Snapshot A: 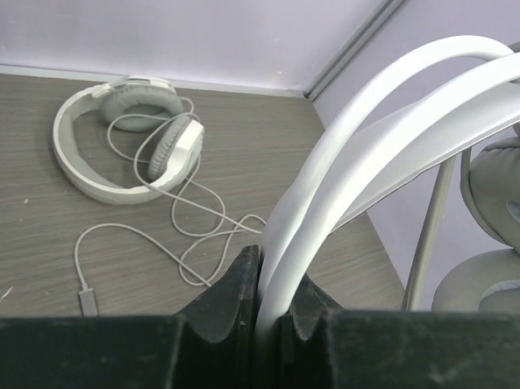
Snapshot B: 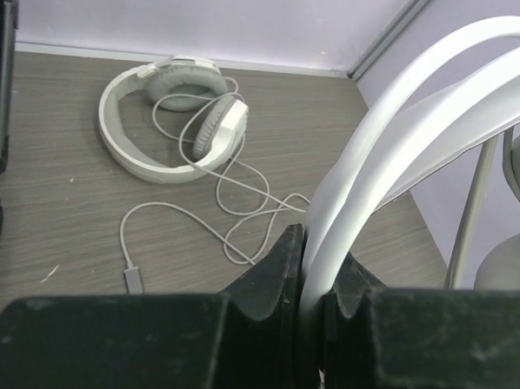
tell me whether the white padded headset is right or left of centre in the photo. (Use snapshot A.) Left
